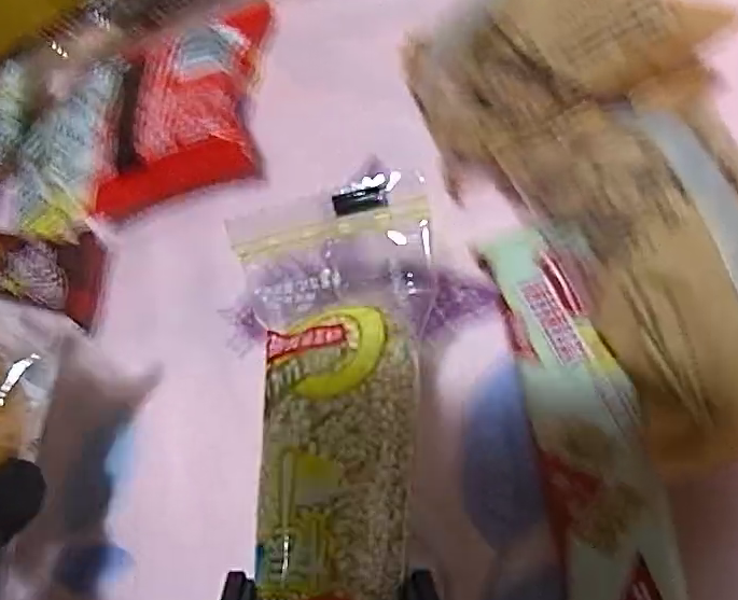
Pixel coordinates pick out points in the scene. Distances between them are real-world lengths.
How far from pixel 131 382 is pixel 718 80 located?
20.3 centimetres

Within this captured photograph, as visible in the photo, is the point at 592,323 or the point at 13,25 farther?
the point at 13,25

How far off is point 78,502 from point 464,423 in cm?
12.8

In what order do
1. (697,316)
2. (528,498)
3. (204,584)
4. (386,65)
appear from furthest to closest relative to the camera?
(386,65), (204,584), (528,498), (697,316)

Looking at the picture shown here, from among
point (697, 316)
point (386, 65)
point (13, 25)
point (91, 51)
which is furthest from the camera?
point (13, 25)

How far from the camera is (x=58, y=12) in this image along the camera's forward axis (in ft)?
0.89

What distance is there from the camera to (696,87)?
0.510ft

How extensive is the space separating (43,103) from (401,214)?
0.669ft

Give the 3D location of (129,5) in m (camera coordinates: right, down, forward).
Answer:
(-0.090, -0.119, 0.230)

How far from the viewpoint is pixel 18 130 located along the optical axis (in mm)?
246

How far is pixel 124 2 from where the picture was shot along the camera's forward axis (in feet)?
0.75

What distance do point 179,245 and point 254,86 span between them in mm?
64

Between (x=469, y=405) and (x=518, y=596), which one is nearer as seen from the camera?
(x=518, y=596)

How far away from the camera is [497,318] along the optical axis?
168 mm

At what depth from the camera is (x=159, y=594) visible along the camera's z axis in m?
0.17

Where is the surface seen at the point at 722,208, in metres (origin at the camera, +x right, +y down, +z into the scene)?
(0.075, -0.023, 0.127)

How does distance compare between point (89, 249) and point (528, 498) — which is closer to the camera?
point (528, 498)

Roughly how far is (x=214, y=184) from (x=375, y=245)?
0.11 m

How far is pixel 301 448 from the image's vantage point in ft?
0.36

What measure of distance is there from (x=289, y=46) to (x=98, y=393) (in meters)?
0.14

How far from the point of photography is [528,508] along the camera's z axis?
14.8 cm

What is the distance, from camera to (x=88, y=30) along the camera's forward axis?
0.24 m

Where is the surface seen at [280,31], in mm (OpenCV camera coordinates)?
(-31, -103, 235)
